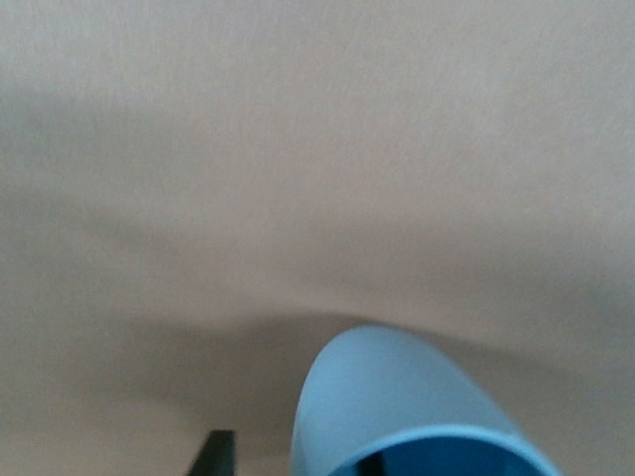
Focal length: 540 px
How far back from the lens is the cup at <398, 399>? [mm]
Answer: about 150 millimetres
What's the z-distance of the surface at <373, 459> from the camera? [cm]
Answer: about 13.7 centimetres
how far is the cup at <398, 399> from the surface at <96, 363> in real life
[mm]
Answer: about 135 millimetres
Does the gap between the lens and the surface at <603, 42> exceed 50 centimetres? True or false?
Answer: false
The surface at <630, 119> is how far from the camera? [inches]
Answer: about 8.4 inches
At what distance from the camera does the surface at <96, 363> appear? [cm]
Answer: about 22.1 centimetres
